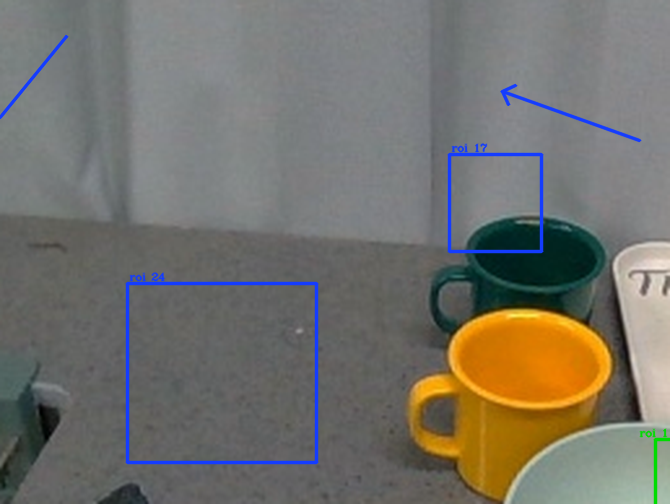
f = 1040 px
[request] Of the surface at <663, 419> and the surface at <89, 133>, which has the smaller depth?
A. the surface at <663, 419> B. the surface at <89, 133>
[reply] A
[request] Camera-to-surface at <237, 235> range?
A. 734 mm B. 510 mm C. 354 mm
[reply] A
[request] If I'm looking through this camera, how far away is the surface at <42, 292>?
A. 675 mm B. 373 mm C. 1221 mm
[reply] A
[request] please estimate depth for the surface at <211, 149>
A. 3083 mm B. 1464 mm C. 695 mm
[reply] C
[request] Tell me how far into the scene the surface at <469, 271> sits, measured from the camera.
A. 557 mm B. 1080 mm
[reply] A
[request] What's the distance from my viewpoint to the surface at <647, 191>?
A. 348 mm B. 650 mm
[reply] B
